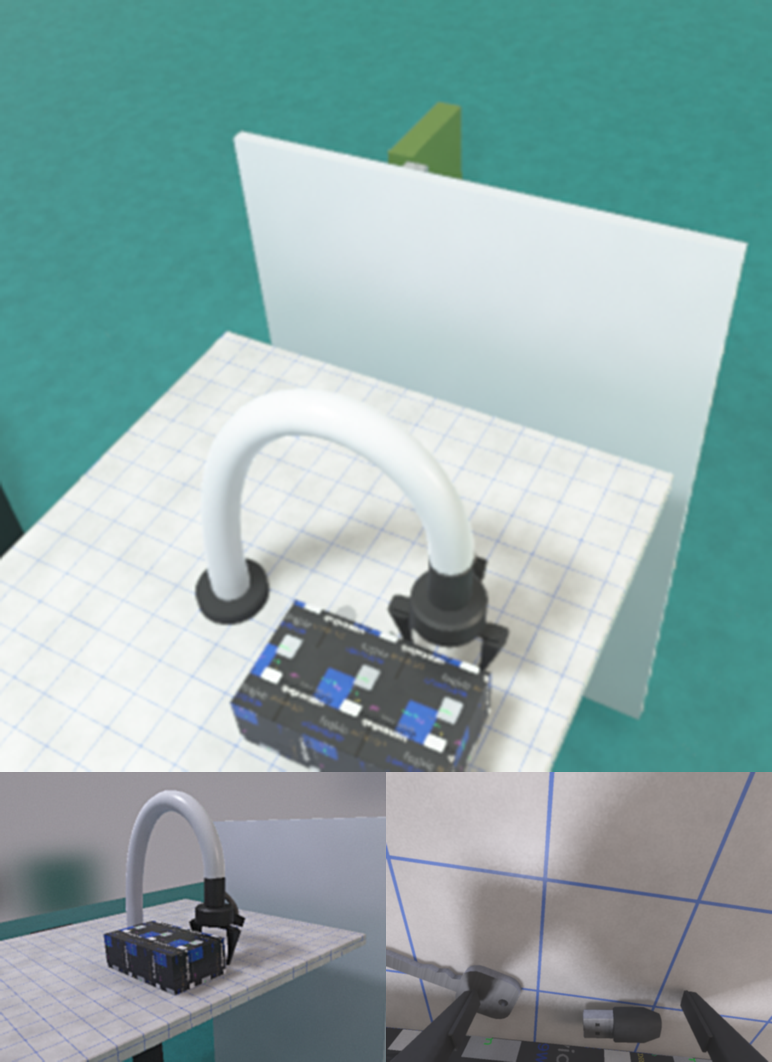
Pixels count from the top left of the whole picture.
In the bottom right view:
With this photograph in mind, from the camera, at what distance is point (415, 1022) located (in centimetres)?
10.7

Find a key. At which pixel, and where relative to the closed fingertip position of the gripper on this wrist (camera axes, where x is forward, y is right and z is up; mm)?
(471, 980), offset (-3, -41, 7)

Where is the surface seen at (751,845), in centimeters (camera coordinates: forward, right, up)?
(6.3, 4.6, 1.9)

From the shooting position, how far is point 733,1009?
93 mm

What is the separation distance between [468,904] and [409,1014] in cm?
6.8

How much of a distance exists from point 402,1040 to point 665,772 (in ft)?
0.47

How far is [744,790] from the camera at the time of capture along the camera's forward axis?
0.187 feet

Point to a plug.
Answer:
(622, 1024)

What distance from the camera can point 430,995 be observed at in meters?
0.10

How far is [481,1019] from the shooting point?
0.342 feet

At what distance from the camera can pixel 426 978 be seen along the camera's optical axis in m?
0.09

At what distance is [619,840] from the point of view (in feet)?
0.21

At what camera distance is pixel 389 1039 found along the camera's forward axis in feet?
0.34

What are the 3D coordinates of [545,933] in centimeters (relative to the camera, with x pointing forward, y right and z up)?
(8.0, -1.1, -0.5)

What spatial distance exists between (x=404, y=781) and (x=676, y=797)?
69 mm

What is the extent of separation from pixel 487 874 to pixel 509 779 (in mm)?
27
